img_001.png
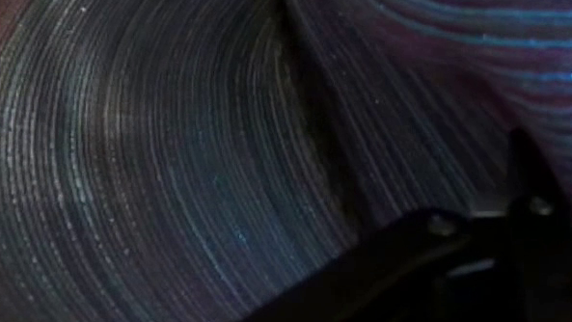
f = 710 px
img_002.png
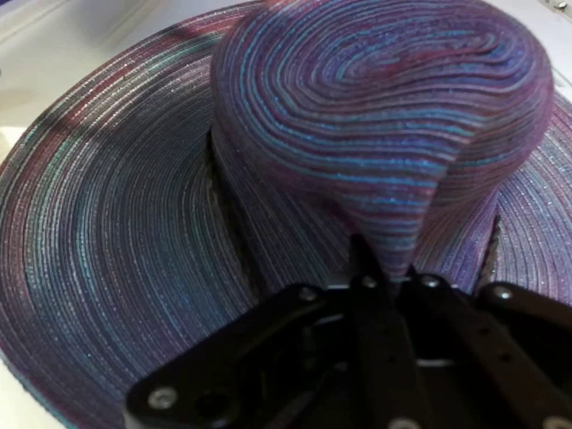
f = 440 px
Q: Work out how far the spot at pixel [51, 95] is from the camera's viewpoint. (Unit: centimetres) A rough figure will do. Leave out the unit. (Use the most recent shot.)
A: 51
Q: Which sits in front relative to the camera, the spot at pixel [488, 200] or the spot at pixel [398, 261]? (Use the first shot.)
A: spot at pixel [398, 261]
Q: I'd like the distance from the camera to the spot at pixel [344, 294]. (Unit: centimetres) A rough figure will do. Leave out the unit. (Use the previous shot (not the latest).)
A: 10
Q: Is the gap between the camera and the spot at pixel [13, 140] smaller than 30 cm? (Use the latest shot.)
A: no
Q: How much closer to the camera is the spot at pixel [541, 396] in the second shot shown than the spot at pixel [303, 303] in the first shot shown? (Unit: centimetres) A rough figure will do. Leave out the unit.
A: 3
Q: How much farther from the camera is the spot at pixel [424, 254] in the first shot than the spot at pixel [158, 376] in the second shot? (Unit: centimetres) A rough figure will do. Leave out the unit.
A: 2
